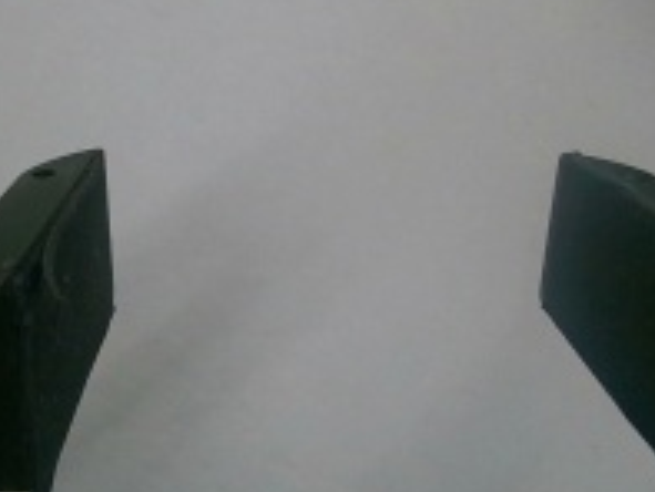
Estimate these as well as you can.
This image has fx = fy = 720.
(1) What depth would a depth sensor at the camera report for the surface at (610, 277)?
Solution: Approximately 9.8 cm.
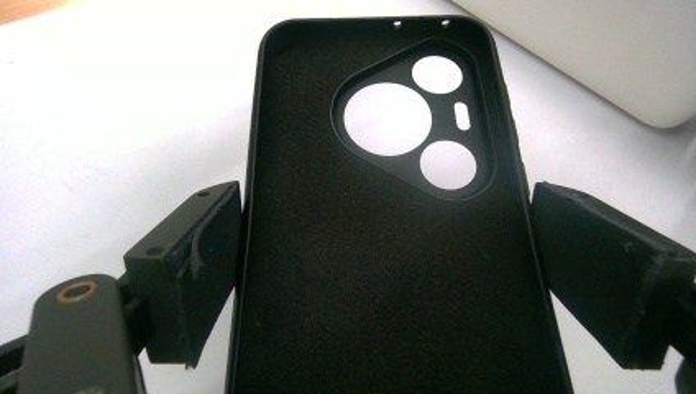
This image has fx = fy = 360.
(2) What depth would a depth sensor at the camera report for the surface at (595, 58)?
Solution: Approximately 25.9 cm.
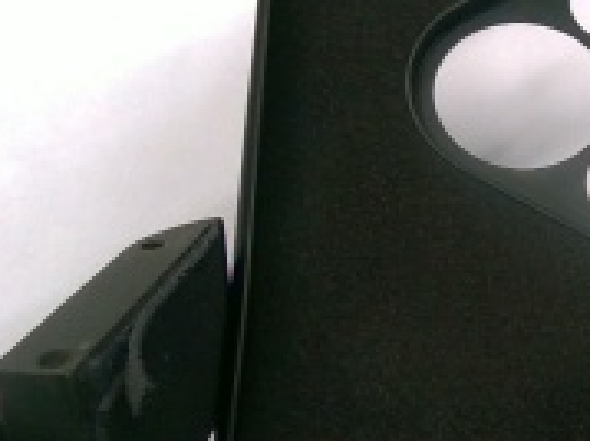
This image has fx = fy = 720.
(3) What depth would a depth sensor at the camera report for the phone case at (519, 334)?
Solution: Approximately 8.7 cm.
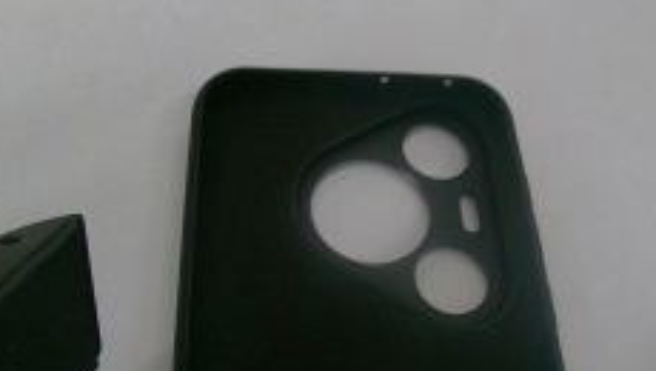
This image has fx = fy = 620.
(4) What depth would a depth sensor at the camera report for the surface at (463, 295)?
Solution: Approximately 14.5 cm.
